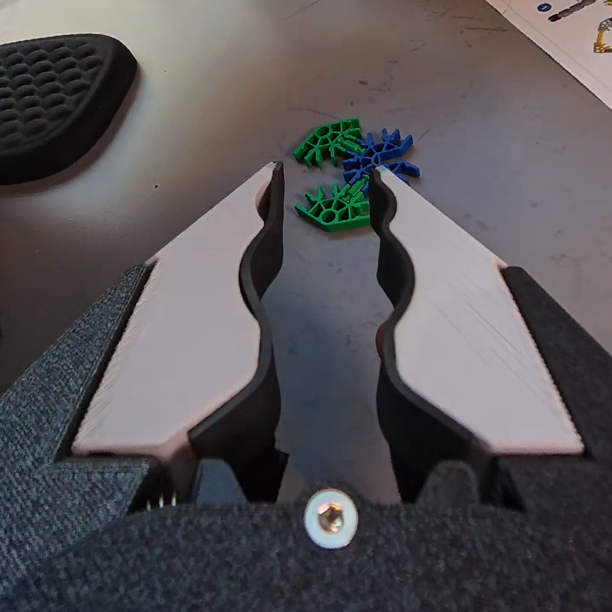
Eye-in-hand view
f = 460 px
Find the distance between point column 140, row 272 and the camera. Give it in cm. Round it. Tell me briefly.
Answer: Seen from the camera, point column 140, row 272 lies at a depth of 9 cm.
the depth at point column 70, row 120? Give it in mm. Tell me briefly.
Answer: From the lens, point column 70, row 120 is about 274 mm away.
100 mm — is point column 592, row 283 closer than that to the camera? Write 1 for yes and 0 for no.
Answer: 0
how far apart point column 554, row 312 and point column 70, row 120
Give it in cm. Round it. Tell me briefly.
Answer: From point column 554, row 312 to point column 70, row 120 it is 29 cm.
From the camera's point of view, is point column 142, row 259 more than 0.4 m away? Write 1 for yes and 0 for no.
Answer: 0
